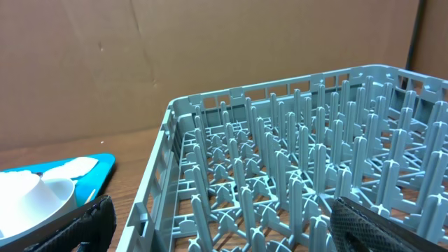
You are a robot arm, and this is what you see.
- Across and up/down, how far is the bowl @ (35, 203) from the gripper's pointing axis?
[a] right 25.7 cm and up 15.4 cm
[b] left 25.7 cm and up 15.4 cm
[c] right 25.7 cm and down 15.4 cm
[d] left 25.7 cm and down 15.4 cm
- [d] left 25.7 cm and down 15.4 cm
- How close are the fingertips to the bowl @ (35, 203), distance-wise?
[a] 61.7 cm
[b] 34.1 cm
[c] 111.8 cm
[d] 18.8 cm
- [b] 34.1 cm
